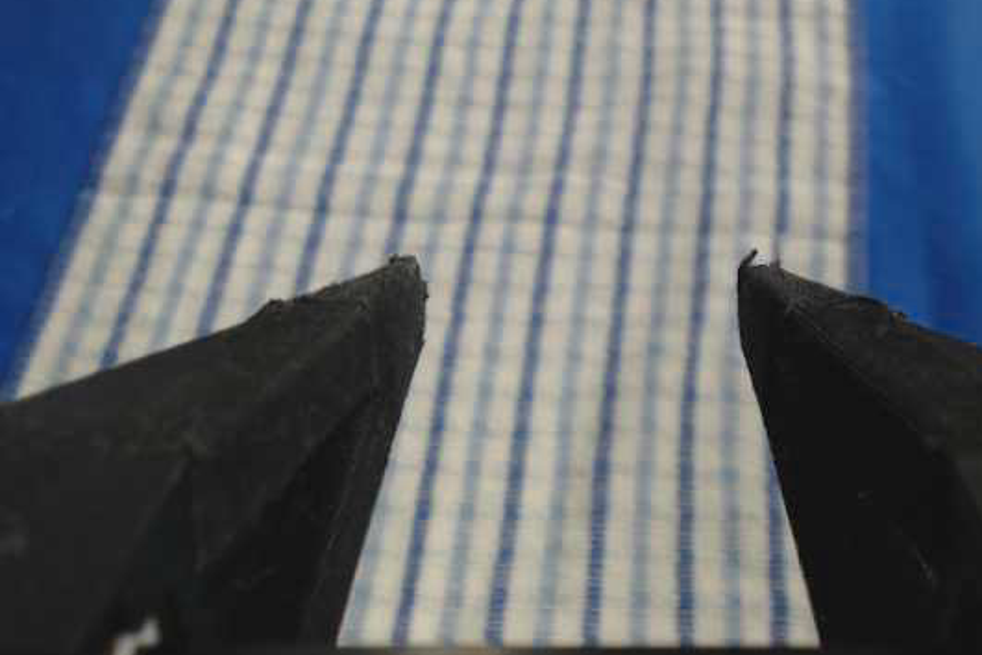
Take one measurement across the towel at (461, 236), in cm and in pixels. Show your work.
Actual span ≈ 24.7 cm
Endpoints: (85, 210), (852, 263)
Span in pixels = sqrt((852 - 85)^2 + (263 - 210)^2) = 769 px
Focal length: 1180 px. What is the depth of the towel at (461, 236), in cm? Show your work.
Depth = focal length * actual span / span in pixels = 1180 * 24.7 / 769 = 37.9 cm
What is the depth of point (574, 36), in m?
0.43
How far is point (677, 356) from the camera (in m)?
0.36
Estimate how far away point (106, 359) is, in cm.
35.0
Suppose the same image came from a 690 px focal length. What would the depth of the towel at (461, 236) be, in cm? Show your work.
Depth = focal length * actual span / span in pixels = 690 * 24.7 / 769 = 22.2 cm
